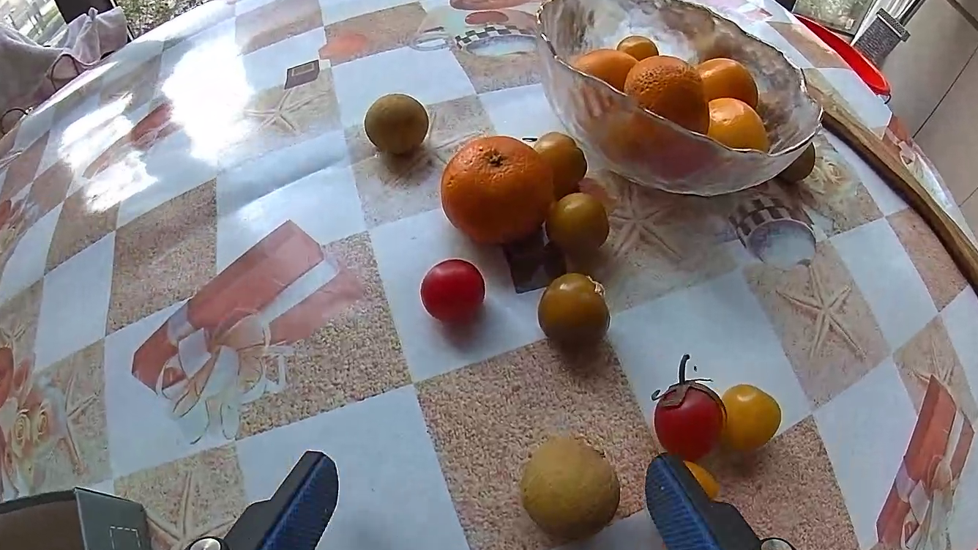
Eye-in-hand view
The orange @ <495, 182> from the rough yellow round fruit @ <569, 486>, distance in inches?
3.7 inches
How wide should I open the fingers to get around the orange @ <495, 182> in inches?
1.5 inches
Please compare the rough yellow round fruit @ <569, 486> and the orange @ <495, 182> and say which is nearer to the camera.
the rough yellow round fruit
